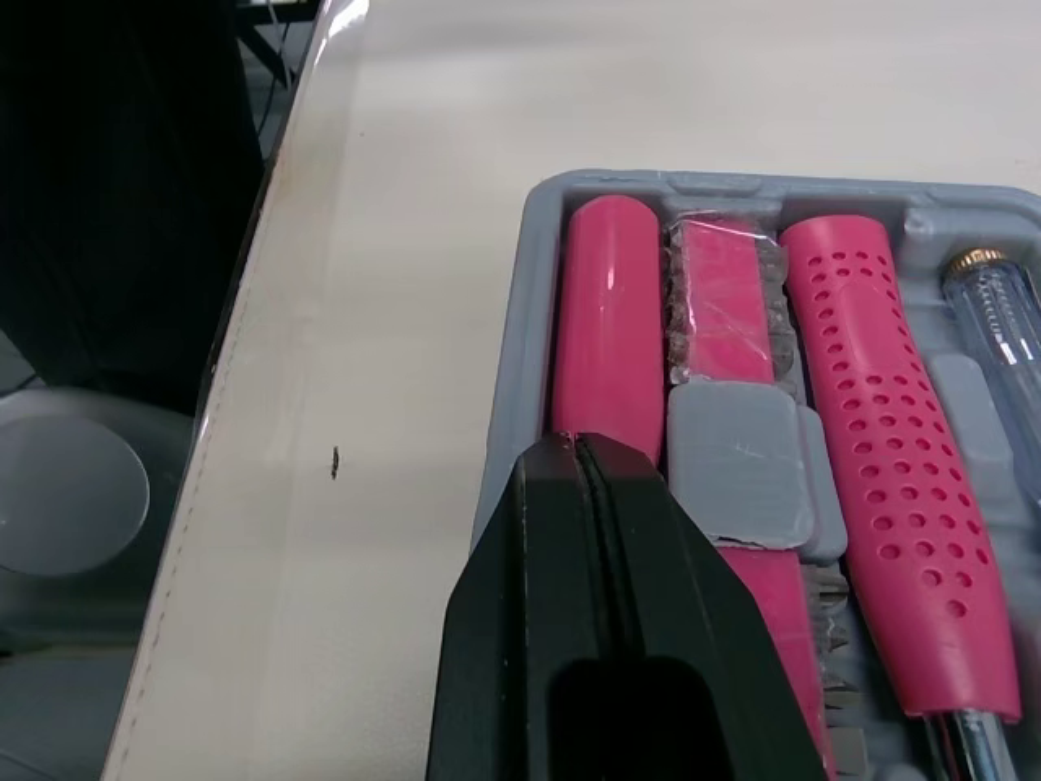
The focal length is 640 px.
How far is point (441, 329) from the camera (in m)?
0.150
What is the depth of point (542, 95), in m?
0.202
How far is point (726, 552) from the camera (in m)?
0.099
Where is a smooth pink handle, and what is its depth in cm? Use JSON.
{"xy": [605, 326], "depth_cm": 12.0}
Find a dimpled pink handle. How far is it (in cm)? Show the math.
Location: (871, 472)
Endpoints: (838, 491), (958, 455)
Size in pixels = √((958 − 838)² + (491 − 455)²) = 125 px
True size ≈ 2.1 cm
Depth = focal length × true size / size in pixels = 640 × 2.1 / 125 = 10.8 cm
